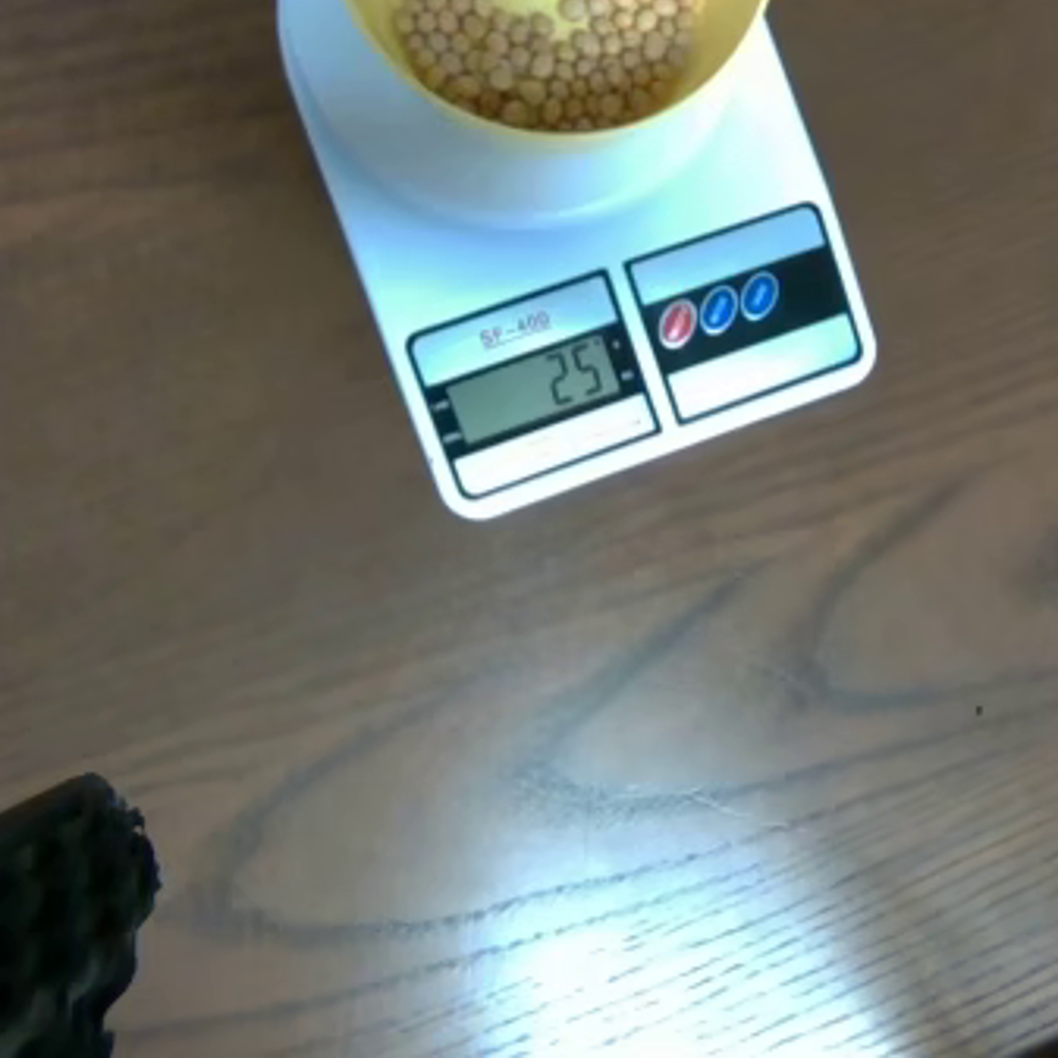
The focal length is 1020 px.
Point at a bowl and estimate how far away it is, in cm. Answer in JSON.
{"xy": [729, 7], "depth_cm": 29.3}
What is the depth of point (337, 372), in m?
0.337
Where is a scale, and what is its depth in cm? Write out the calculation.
Location: (616, 302)
Opposite edges: (349, 240), (786, 81)
Apparent size = √((786 - 349)² + (240 - 81)²) = 465 px
Real size ≈ 15.0 cm
Distance from the camera = focal length · real size / apparent size = 1020 · 15.0 / 465 = 32.9 cm
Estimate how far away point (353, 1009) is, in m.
0.329
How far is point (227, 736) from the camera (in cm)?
32.8
